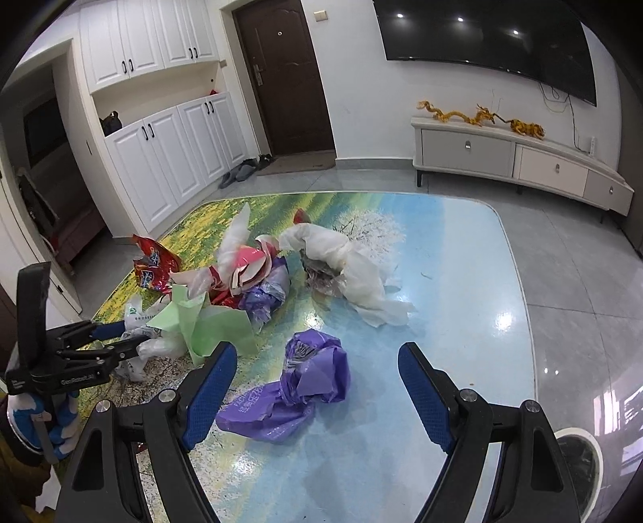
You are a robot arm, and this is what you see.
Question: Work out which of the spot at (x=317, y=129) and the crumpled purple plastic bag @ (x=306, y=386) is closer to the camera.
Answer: The crumpled purple plastic bag @ (x=306, y=386).

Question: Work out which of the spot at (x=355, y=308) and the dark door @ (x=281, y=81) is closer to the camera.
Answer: The spot at (x=355, y=308).

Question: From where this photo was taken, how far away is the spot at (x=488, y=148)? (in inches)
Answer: 39.5 in.

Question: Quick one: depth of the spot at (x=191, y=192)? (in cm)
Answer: 183.9 cm.

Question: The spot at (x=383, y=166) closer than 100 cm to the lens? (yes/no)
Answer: No.

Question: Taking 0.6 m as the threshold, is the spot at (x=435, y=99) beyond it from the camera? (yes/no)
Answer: Yes.

